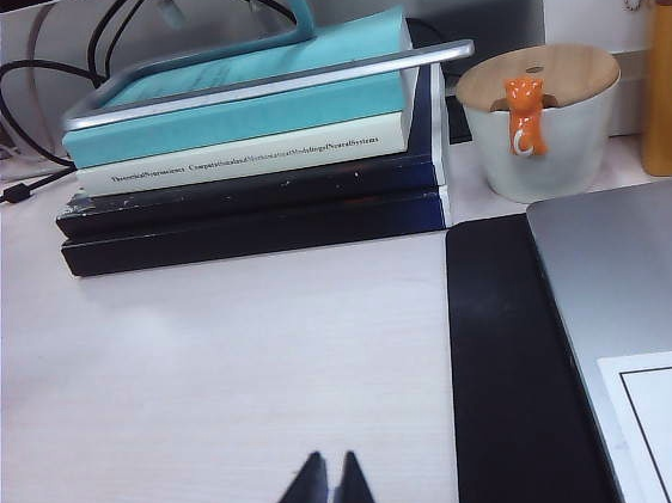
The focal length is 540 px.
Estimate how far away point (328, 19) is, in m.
0.55
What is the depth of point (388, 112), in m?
0.38
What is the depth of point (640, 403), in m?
0.21
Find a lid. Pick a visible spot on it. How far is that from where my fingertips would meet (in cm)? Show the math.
Where the fingertips would meet: at (338, 460), depth ≈ 9.6 cm
Lid: at (575, 71), depth ≈ 35.3 cm
Forward = object depth − fingertip depth = 35.3 − 9.6 = 25.7 cm
Right of the fingertips ≈ 12.9 cm
Down from the fingertips ≈ -15.2 cm
Straight-line distance = √(forward² + right² + down²) = √(25.7² + 12.9² + (-15.2)²) = 32.5 cm
